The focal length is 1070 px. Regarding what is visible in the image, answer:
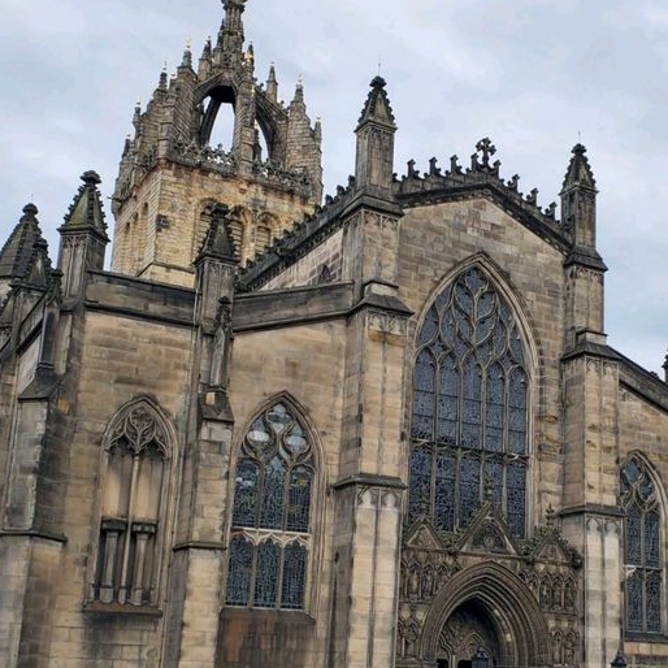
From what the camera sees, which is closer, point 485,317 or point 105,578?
point 105,578

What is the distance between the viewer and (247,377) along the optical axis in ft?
82.1

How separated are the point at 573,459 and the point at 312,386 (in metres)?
7.93

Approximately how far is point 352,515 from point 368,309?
496cm

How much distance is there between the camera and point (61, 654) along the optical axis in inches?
855

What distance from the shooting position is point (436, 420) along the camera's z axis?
28.0 m

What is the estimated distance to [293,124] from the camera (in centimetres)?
5025

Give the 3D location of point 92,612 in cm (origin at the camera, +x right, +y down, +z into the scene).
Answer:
(-502, 581, 2229)

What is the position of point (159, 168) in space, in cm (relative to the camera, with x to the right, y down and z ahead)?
(-727, -689, 4491)

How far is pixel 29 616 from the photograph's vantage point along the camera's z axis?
69.4ft

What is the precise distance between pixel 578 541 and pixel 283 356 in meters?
9.35

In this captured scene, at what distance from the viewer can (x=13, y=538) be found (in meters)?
21.5

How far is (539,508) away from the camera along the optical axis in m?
28.6

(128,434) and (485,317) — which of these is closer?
(128,434)

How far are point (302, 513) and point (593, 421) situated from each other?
28.7 ft

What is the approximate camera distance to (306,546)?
25094 mm

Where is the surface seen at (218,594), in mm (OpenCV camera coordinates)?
(-2432, 5510, 22617)

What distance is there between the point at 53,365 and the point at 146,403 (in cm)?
220

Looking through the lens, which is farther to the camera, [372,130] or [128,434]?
[372,130]

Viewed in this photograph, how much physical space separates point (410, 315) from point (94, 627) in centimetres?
1039

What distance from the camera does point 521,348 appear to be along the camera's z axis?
2980cm
